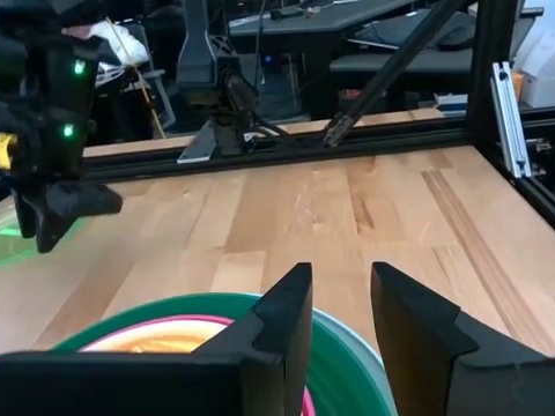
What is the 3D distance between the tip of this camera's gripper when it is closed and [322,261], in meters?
0.252

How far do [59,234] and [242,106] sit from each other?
0.885 ft

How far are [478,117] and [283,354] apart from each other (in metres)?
0.543

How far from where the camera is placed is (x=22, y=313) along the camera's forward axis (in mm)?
367

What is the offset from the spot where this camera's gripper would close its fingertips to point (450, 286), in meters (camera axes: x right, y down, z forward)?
(0.127, 0.045, 0.194)

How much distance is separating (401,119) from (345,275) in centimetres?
38.1

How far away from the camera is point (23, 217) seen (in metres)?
0.402

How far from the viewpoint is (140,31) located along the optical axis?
2.653 metres

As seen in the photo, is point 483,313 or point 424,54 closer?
point 483,313

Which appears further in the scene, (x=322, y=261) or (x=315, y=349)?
(x=322, y=261)

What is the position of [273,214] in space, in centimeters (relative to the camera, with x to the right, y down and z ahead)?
(-0.4, 0.8, 44.7)

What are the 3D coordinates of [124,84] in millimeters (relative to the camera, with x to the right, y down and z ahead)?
(-845, -683, 2140)

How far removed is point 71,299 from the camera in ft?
1.220

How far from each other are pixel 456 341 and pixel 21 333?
392 mm

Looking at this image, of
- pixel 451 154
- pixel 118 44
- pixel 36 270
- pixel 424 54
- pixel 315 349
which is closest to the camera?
pixel 315 349

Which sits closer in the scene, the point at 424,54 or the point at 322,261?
the point at 322,261

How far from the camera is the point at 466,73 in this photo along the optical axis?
25.96 inches

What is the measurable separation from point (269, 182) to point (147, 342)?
0.979 ft

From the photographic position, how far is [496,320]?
26.6 centimetres

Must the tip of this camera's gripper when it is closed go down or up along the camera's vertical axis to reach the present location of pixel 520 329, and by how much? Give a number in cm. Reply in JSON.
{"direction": "down", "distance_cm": 6.8}

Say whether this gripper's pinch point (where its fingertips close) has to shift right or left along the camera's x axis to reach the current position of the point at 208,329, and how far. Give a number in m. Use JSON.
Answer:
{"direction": "left", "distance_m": 0.066}

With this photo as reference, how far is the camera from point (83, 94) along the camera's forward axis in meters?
0.350

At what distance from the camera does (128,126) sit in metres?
2.197

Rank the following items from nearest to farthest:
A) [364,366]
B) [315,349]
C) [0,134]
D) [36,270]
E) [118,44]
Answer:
[364,366] → [315,349] → [0,134] → [36,270] → [118,44]

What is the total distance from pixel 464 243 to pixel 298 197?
0.667 feet

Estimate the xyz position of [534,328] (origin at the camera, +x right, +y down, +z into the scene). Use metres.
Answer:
(0.186, 0.087, 0.254)

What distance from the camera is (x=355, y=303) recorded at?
12.00 inches
